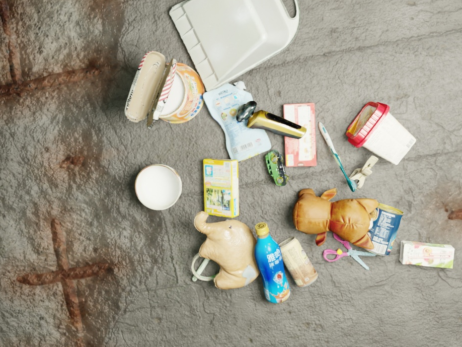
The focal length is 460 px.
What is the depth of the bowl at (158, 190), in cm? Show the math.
Opposite edges: (134, 187), (182, 187)
Real size ≈ 11.8 cm
Apparent size = 182 - 134 = 48 px
Depth = focal length × real size / apparent size = 460 × 11.8 / 48 = 113.1 cm
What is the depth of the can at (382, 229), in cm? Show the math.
Opposite edges: (392, 206), (376, 254)
Real size ≈ 12.0 cm
Apparent size = √((392 - 376)² + (254 - 206)²) = 51 px
Depth = focal length × real size / apparent size = 460 × 12.0 / 51 = 108.2 cm
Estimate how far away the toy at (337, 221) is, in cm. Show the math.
Opposite edges: (292, 214), (376, 214)
Real size ≈ 19.9 cm
Apparent size = 376 - 292 = 84 px
Depth = focal length × real size / apparent size = 460 × 19.9 / 84 = 109.0 cm
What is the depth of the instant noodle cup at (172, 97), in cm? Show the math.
Opposite edges: (176, 60), (149, 128)
Real size ≈ 17.2 cm
Apparent size = √((176 - 149)² + (128 - 60)²) = 73 px
Depth = focal length × real size / apparent size = 460 × 17.2 / 73 = 108.4 cm
